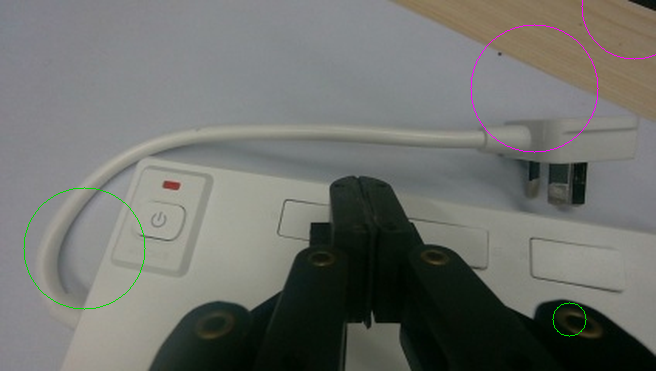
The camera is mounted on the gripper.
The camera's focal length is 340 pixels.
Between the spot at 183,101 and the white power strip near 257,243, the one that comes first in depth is the white power strip near 257,243.
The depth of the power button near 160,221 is 123 mm.
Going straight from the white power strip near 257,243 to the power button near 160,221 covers 37 mm.
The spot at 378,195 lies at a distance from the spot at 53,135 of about 175 mm.
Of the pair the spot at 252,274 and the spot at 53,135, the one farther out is the spot at 53,135.
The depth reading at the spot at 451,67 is 173 mm.
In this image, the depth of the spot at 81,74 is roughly 182 mm.
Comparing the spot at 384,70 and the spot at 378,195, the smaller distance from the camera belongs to the spot at 378,195.
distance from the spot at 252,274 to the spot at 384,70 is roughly 121 mm
